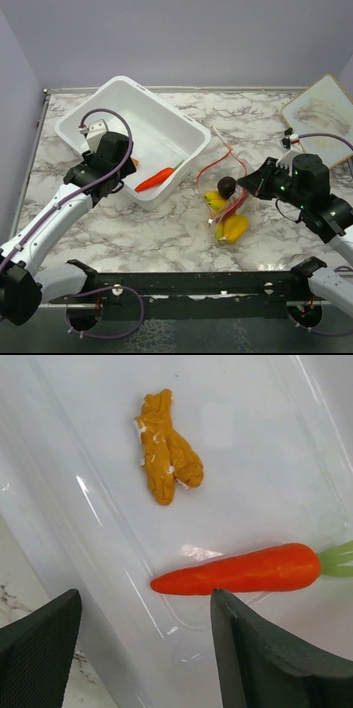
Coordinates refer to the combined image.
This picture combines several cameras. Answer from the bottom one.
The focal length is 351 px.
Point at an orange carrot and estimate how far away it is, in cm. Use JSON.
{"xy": [253, 570], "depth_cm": 28.9}
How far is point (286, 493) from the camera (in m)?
0.327
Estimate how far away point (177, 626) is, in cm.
30.6
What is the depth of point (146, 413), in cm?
28.4
